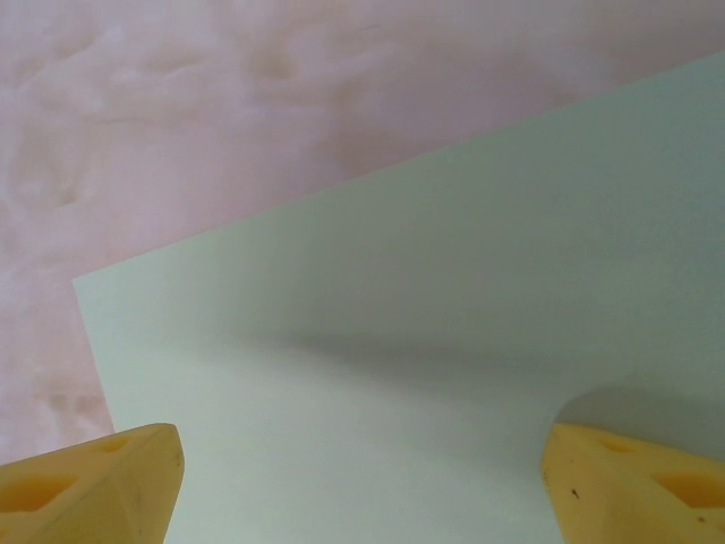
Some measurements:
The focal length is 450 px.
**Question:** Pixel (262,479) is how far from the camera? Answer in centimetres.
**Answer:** Approx. 12.3 centimetres

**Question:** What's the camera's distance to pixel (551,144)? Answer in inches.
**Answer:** Approx. 3.4 inches

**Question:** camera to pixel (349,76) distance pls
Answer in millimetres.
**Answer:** Approx. 99 millimetres

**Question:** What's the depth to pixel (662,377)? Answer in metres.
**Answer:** Approx. 0.081 metres

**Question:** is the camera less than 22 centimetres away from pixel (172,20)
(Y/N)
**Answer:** Y

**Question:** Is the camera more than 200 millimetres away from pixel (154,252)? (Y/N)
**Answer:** N

